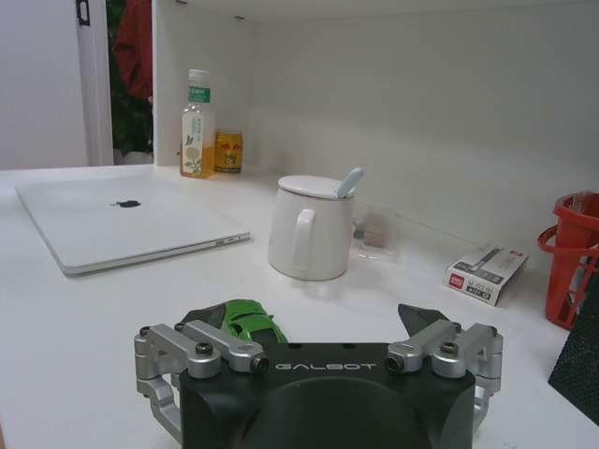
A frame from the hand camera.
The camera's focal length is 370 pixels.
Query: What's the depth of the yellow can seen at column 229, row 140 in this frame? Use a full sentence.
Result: Relative to the camera, the yellow can seen at column 229, row 140 sits at a depth of 76 cm.
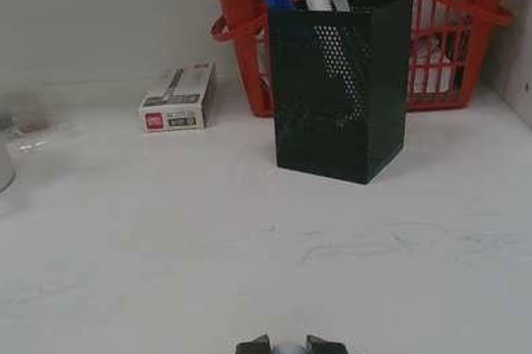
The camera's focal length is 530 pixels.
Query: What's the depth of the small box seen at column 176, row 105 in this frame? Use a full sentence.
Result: Relative to the camera, the small box seen at column 176, row 105 sits at a depth of 46 cm.
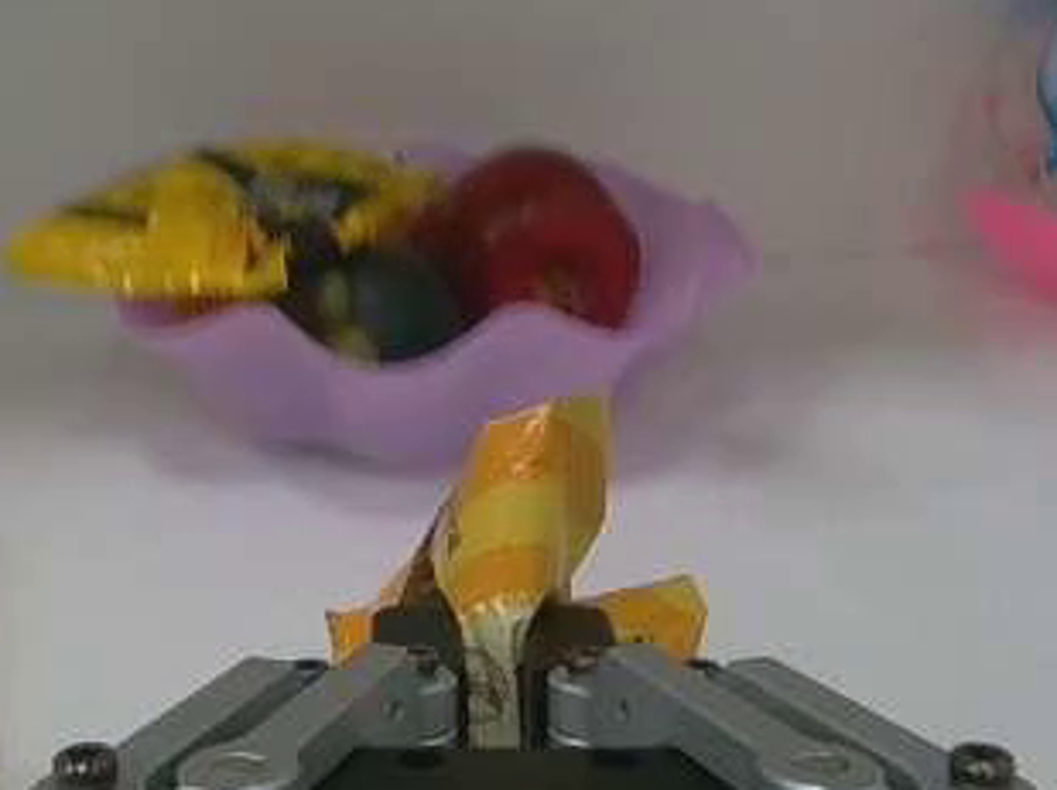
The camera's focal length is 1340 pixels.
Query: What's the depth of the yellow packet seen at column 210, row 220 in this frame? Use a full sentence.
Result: Relative to the camera, the yellow packet seen at column 210, row 220 sits at a depth of 39 cm.
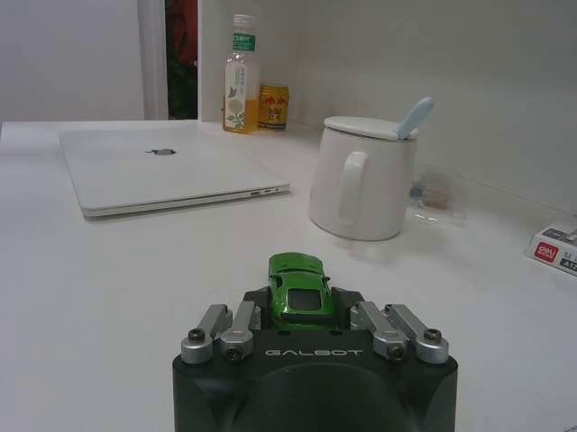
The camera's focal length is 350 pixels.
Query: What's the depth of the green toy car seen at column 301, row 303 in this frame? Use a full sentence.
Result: Relative to the camera, the green toy car seen at column 301, row 303 sits at a depth of 19 cm.
